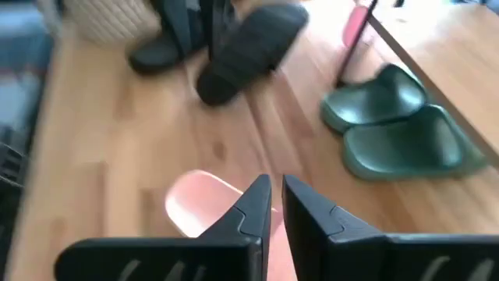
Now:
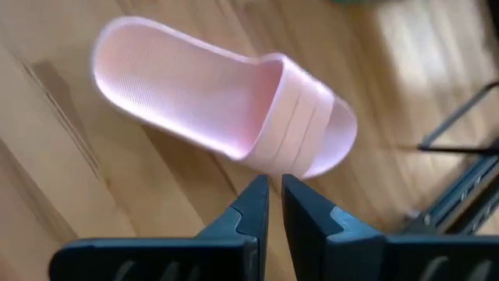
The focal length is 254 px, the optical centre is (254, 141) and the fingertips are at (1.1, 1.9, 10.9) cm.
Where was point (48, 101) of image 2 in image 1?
[139, 212]
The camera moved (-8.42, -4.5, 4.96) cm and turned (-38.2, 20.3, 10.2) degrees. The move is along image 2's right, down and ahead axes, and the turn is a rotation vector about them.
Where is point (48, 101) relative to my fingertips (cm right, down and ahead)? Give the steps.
In image 1: (139, 212)
Lens distortion: small
Corrected for the turn = (139, 212) rotated by (38.2, -20.3, -10.2) degrees = (2, 66)
Parallax in x = 2 − 48 = -46 px
Pixels from centre = 2 − 254 = -252 px
Depth = (focal length × move right − pixels from centre × move ahead) / parallax = (254 × (-8.42) − (-252) × 4.96) / (-46) = (-2138.68 − (-1249.92)) / (-46) = -888.76 / (-46) = 19.3 cm
Right of the camera ≈ -15.9 cm
Down from the camera ≈ -3.2 cm
From the fingertips = (right, down, depth) − fingertips = (-15.9, -3.2, 19.3) − (1.1, 1.9, 10.9) = (-17.0, -5.1, 8.4) cm
Would the fingertips close on that exact spot? no
